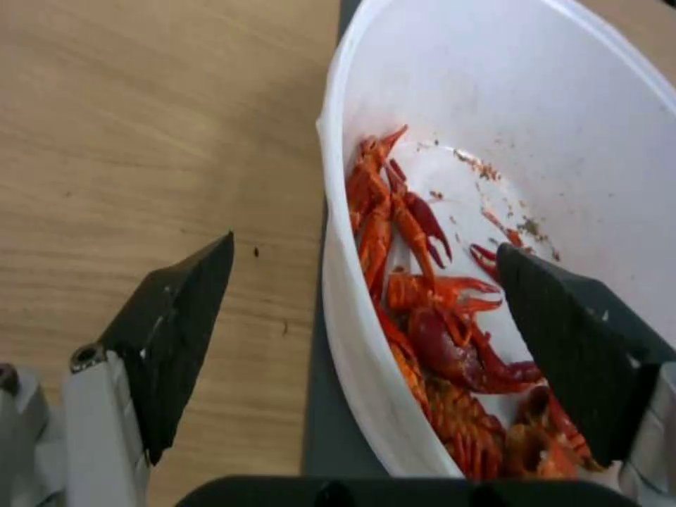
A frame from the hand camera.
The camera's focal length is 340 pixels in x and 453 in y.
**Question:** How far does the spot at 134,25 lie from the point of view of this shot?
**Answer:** 22.1 centimetres

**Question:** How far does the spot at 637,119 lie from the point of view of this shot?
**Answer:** 19.8 centimetres

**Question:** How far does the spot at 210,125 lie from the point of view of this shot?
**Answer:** 21.2 centimetres

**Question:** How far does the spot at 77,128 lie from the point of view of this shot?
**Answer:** 18.5 centimetres

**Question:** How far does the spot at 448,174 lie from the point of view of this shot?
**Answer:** 24.1 centimetres

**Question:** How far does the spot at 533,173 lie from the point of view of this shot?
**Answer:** 23.6 centimetres

